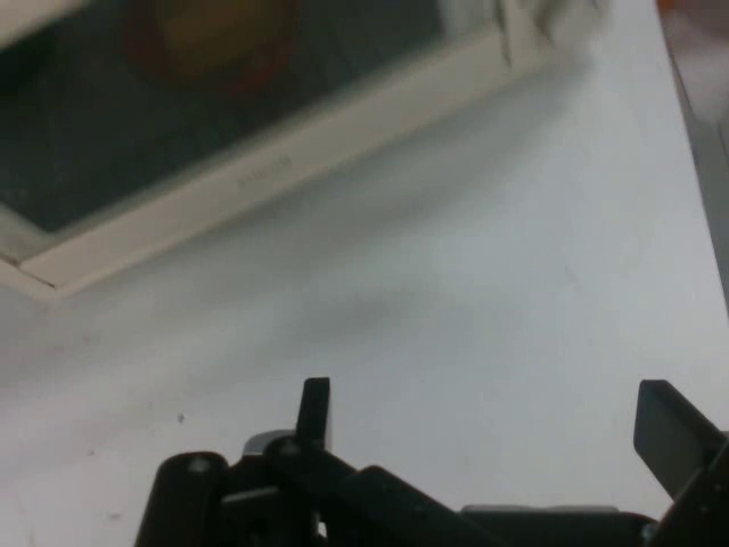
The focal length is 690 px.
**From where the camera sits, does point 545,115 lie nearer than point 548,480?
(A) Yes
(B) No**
B

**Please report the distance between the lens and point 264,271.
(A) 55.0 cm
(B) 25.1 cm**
A

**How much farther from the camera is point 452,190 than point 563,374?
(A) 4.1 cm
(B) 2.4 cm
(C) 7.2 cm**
C

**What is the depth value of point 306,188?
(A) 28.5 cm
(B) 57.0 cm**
B

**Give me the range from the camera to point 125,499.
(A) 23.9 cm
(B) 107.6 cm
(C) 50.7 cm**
C

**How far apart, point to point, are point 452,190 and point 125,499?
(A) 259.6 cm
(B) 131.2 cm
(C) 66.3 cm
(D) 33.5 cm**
D

